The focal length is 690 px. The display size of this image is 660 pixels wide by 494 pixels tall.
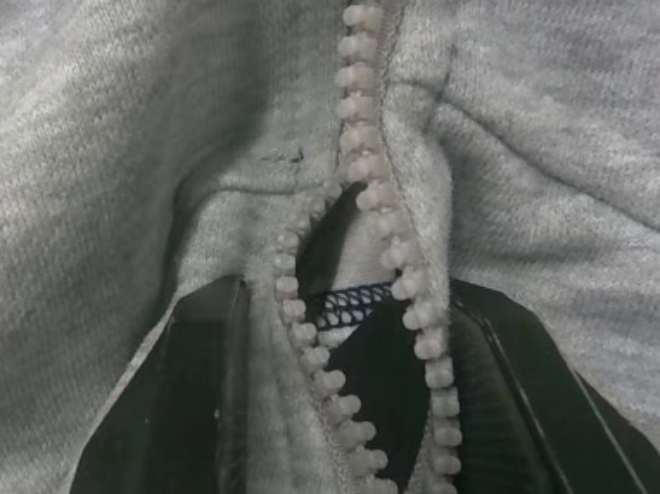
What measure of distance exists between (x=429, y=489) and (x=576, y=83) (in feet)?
0.19

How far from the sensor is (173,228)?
9.9 cm

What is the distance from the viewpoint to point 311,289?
0.312 feet

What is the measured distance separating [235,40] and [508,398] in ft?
0.19

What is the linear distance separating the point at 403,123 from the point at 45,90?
0.150 ft

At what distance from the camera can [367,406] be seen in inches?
3.49

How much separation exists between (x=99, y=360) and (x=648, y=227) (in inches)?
2.96

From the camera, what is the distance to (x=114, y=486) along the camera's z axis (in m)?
0.06

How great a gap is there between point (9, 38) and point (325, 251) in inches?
2.57

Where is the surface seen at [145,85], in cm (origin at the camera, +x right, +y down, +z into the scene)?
(-2.3, -2.0, 8.1)

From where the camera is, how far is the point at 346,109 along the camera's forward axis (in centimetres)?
9.0

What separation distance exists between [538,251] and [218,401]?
0.162ft

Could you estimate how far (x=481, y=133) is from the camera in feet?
0.31

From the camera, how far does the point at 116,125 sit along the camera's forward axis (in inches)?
3.14

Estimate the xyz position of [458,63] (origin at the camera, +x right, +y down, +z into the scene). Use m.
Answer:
(0.017, -0.025, 0.093)

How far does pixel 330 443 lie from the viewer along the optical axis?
0.08m

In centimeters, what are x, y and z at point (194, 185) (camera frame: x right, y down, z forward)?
(-2.0, -0.9, 9.9)

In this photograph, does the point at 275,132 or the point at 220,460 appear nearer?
the point at 220,460

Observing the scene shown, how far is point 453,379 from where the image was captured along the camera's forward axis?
0.273 feet
